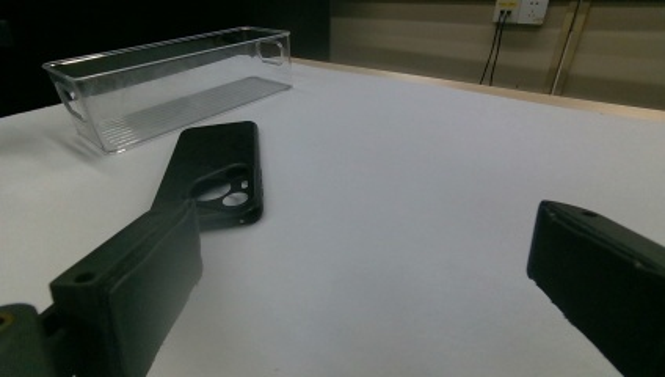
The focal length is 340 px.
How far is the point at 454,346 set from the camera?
5.98 inches

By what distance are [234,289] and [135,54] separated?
0.344m

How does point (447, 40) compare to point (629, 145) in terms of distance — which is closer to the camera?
point (629, 145)

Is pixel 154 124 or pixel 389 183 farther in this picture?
pixel 154 124

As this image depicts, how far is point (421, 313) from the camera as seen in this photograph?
6.57 inches

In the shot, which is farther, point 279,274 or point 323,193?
point 323,193

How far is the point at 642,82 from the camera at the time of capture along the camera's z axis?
46.73 inches

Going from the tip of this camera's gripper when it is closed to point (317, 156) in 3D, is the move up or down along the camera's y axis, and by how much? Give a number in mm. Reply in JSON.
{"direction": "up", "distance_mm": 35}

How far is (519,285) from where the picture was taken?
0.584 ft

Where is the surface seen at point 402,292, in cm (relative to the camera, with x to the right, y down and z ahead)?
(3.7, 5.5, 17.8)

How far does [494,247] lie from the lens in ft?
0.663

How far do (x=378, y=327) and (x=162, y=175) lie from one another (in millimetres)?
225

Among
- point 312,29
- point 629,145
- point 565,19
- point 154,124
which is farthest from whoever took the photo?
point 312,29

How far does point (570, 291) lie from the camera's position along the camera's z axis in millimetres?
78

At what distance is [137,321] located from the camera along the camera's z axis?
6.3 cm

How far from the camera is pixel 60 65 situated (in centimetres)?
34.4

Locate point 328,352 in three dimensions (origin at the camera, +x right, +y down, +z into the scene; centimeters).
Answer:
(-0.1, 7.4, 15.3)

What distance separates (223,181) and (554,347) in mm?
226

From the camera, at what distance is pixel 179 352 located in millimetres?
156

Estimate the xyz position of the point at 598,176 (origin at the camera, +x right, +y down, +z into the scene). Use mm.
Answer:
(202, -9, 256)

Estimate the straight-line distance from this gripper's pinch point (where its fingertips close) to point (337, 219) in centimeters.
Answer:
12.1

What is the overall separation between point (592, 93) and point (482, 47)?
442 millimetres

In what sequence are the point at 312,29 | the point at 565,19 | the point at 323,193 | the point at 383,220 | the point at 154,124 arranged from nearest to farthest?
the point at 383,220, the point at 323,193, the point at 154,124, the point at 565,19, the point at 312,29

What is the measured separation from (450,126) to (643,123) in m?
0.179

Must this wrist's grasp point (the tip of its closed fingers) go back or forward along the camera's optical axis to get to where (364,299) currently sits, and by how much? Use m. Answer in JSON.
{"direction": "forward", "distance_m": 0.063}

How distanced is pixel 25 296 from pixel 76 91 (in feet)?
0.617

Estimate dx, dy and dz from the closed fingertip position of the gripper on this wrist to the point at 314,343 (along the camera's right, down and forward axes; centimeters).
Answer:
(-1.7, 6.5, 4.4)
